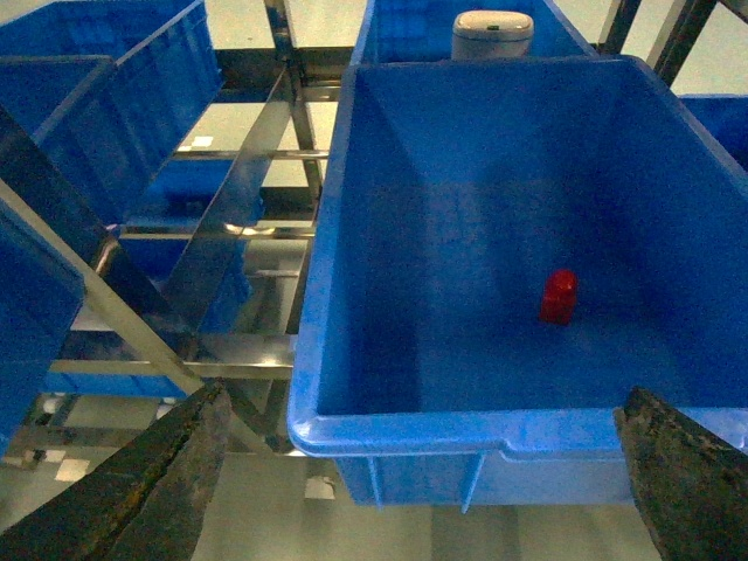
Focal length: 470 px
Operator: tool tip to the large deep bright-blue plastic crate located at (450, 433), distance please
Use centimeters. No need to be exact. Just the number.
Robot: 16
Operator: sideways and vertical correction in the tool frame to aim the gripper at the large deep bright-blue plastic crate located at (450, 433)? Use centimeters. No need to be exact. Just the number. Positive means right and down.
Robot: 2, 12
